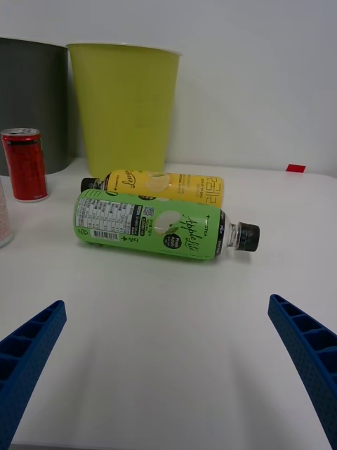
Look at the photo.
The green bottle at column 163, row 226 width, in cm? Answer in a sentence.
To grasp the green bottle at column 163, row 226, the gripper must open about 5.9 cm.
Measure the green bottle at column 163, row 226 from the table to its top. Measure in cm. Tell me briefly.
The green bottle at column 163, row 226 stands 6.3 cm high.
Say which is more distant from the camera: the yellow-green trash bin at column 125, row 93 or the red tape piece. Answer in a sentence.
Checking the yellow-green trash bin at column 125, row 93 against the red tape piece, the farther from the camera turns out to be the red tape piece.
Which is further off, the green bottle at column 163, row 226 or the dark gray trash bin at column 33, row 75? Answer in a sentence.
Of the green bottle at column 163, row 226 and the dark gray trash bin at column 33, row 75, the one farther from the camera is the dark gray trash bin.
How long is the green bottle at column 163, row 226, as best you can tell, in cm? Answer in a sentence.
The longest visible dimension of the green bottle at column 163, row 226 is 20.3 cm.
